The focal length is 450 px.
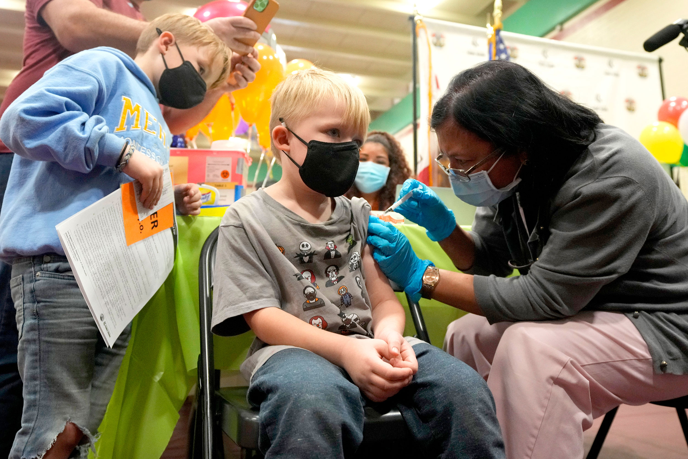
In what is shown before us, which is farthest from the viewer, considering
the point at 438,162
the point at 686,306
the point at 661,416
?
the point at 661,416

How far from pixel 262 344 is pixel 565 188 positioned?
82cm

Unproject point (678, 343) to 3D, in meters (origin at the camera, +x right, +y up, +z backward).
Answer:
(0.77, -0.26, -1.04)

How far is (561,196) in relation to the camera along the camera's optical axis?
3.71 feet

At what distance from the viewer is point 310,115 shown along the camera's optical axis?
3.58 ft

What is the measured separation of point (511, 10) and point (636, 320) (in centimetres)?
603

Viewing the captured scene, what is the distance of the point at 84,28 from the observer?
1.34 m

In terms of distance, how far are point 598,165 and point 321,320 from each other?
2.51ft

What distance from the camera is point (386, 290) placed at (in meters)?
1.15

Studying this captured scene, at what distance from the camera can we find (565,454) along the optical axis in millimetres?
933

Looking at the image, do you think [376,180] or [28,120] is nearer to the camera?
[28,120]

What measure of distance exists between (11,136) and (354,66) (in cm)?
750

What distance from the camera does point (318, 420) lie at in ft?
2.40

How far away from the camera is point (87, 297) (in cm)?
82

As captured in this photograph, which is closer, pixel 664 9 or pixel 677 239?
pixel 677 239

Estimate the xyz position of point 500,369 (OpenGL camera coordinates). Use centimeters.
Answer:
(36, -32, -104)

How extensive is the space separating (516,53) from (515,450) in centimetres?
321

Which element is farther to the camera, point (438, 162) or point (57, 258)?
point (438, 162)

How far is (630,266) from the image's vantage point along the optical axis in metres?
1.11

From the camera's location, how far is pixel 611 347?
104 centimetres

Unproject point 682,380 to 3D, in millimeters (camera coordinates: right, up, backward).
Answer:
(784, -349, -1049)

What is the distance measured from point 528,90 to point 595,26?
195 inches

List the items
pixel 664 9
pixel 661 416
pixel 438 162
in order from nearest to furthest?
pixel 438 162 → pixel 661 416 → pixel 664 9
